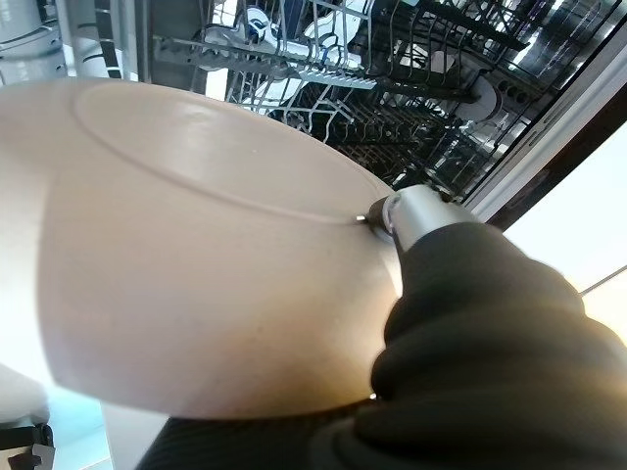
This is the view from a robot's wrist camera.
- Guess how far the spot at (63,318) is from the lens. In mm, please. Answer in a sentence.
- I'd estimate 62 mm.
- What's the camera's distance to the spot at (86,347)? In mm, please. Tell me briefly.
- Close to 61 mm.
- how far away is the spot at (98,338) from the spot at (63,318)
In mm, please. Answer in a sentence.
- It comes to 8 mm.
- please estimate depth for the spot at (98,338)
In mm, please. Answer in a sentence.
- The spot at (98,338) sits about 62 mm away.
